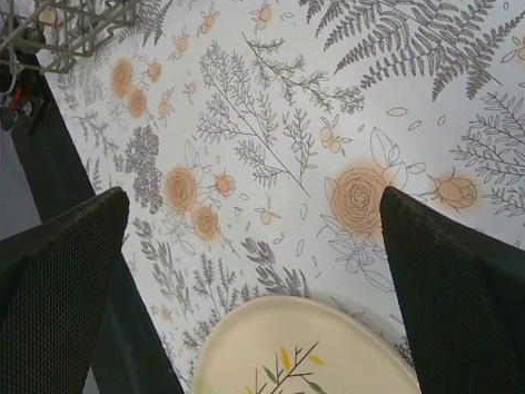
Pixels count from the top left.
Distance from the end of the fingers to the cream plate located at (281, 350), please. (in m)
0.187 metres.
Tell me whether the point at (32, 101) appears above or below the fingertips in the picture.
Above.
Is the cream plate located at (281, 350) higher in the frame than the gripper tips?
No.
